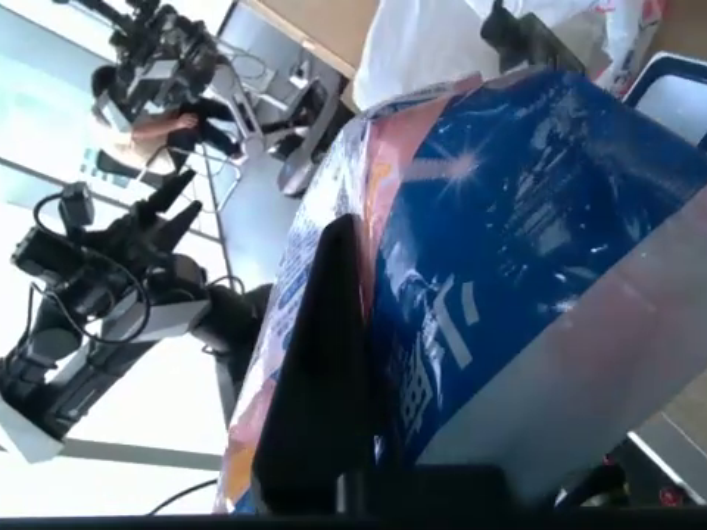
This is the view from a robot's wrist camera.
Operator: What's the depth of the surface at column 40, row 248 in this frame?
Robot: Roughly 21.1 inches from the viewpoint.
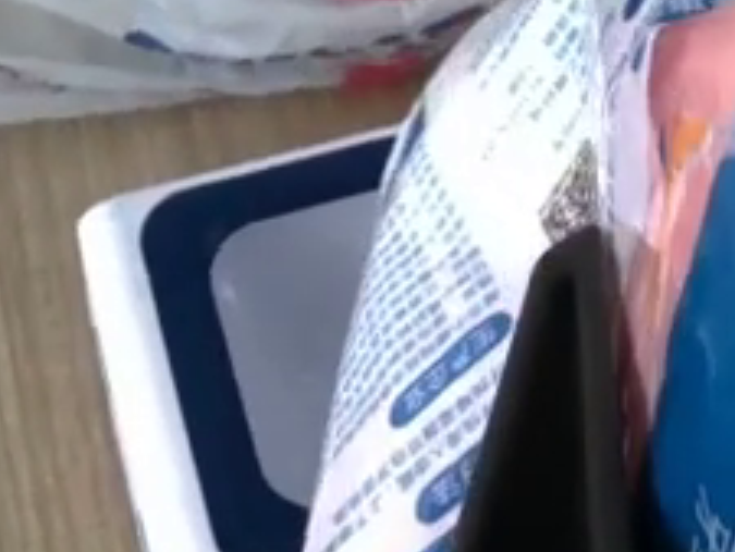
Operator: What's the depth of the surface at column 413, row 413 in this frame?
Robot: Roughly 5.4 inches from the viewpoint.
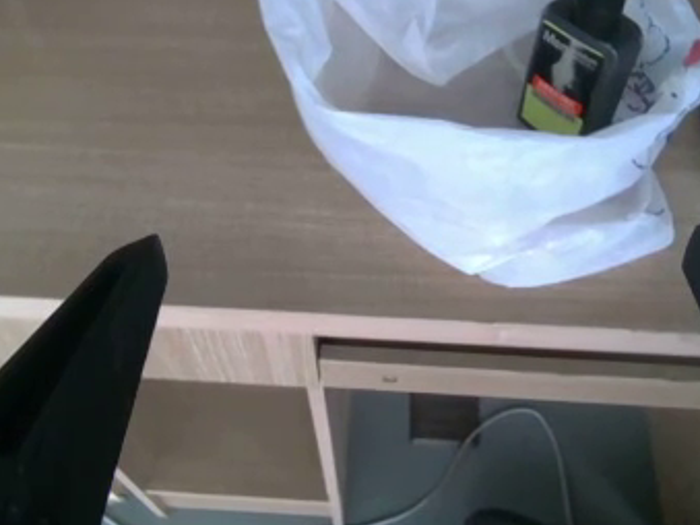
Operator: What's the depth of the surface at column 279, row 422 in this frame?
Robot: Roughly 38.6 inches from the viewpoint.
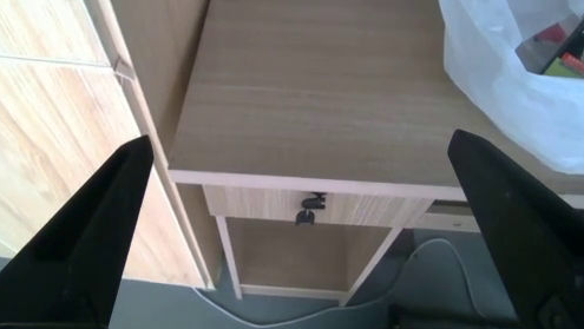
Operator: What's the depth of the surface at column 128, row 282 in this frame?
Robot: Roughly 39.8 inches from the viewpoint.
